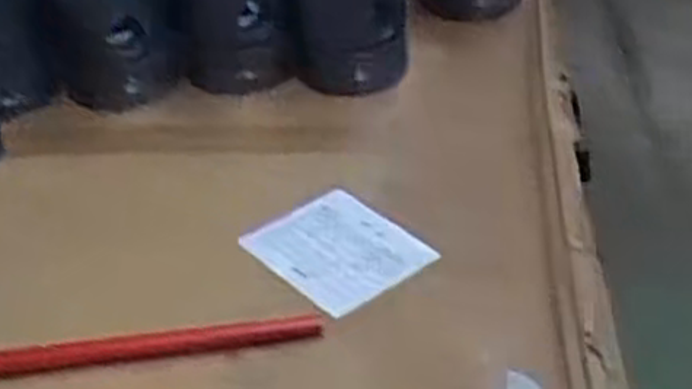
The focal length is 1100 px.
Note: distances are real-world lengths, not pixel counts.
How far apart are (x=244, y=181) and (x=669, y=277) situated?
1.144 metres

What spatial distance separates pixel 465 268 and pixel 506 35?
14.45 inches

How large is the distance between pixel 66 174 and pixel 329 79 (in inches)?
9.42

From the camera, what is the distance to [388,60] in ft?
2.998

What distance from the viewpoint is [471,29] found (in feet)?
3.295

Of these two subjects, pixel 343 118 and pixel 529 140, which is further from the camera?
pixel 343 118

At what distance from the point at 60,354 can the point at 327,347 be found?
15.2 cm

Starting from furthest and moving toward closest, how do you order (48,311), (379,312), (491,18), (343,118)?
(491,18)
(343,118)
(48,311)
(379,312)

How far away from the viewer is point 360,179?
32.40 inches

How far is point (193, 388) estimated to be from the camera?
2.041 feet

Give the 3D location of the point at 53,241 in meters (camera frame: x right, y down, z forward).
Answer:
(-0.205, 0.032, 0.786)

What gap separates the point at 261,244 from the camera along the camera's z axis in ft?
2.418

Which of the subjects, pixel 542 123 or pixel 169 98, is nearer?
pixel 542 123

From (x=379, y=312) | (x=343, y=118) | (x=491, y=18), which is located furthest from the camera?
(x=491, y=18)

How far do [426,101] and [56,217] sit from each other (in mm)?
319

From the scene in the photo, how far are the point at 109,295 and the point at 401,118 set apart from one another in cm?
26.7

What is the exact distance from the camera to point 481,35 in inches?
39.57

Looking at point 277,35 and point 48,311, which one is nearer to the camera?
point 48,311

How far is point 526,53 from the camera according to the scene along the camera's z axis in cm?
99.3

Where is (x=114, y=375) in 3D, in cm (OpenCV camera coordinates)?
(-13.1, 10.2, 63.8)

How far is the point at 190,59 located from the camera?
0.902 meters

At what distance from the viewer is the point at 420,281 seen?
2.296ft

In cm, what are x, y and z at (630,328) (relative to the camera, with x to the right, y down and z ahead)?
(45.6, 21.5, 175.2)
